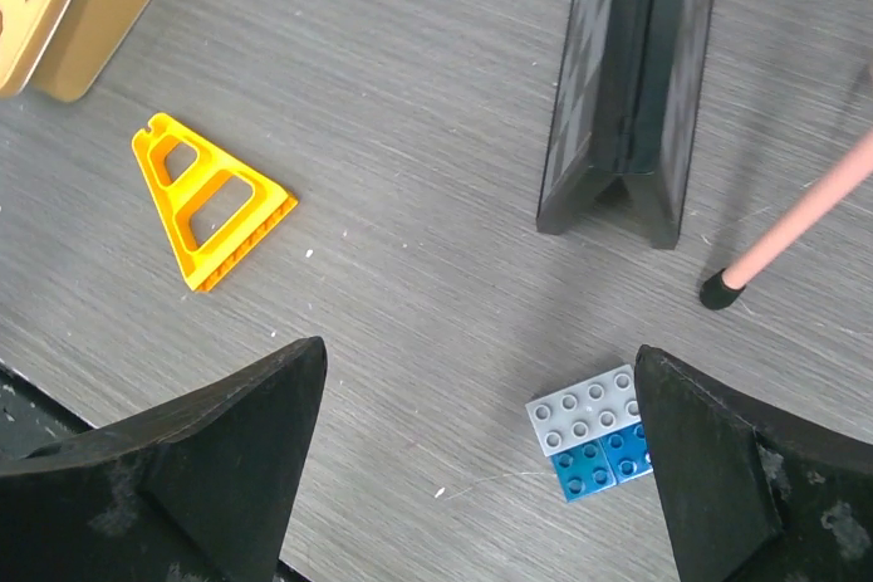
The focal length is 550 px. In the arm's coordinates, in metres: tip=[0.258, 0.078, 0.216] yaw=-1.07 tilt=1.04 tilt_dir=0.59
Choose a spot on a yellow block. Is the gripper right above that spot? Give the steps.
Yellow block: at (207, 260)
Spot straight below the gripper: (531, 366)
Error right in the image ≈ -0.225 m
Error up in the image ≈ 0.073 m
Image right, in the arm's axes = (cos(yaw), sin(yaw)) = (cos(-1.07), sin(-1.07)) = (0.480, -0.877)
Image up, in the arm's axes = (-sin(yaw), cos(yaw)) = (0.877, 0.480)
Move = error right × image right + error up × image up = -0.225 × (0.480, -0.877) + 0.073 × (0.877, 0.480) = (-0.044, 0.232) m
New position = tip + move = (0.258, 0.078) + (-0.044, 0.232) = (0.214, 0.310) m
Length of the move = √((-0.044)² + 0.232²) = 0.236 m
Lined up (within 0.02 m)? 0.236 ≥ 0.02, so no
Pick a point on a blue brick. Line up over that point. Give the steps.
Blue brick: at (582, 466)
Spot straight below the gripper: (531, 366)
Error right in the image ≈ 0.030 m
Error up in the image ≈ -0.059 m
Image right, in the arm's axes = (cos(yaw), sin(yaw)) = (cos(-1.07), sin(-1.07)) = (0.480, -0.877)
Image up, in the arm's axes = (-sin(yaw), cos(yaw)) = (0.877, 0.480)
Move = error right × image right + error up × image up = 0.030 × (0.480, -0.877) + (-0.059) × (0.877, 0.480) = (-0.037, -0.055) m
New position = tip + move = (0.258, 0.078) + (-0.037, -0.055) = (0.221, 0.023) m
Length of the move = √((-0.037)² + (-0.055)²) = 0.066 m
Lined up to begin with (within 0.02 m)? 0.066 ≥ 0.02, so no
